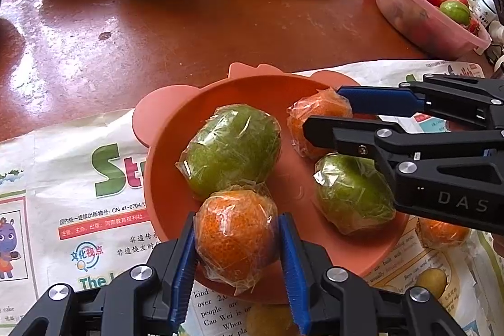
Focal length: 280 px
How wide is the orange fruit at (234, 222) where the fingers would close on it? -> 31 mm
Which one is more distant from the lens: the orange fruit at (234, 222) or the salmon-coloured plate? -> the salmon-coloured plate
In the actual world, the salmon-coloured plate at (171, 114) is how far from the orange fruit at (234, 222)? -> 76 mm
